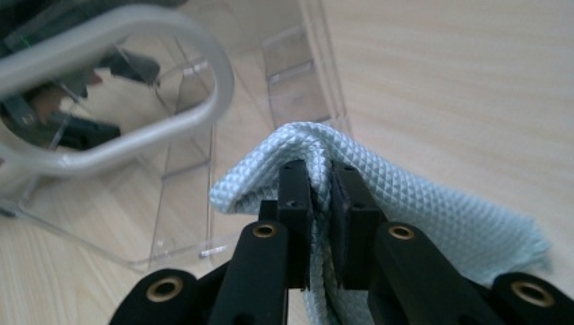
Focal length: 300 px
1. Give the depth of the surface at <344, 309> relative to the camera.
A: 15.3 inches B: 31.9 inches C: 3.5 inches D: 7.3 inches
C
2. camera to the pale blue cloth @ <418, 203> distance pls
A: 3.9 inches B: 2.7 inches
A
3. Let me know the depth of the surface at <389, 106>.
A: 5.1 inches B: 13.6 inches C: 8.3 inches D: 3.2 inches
C
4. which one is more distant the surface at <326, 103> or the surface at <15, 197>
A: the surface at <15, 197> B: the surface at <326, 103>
A
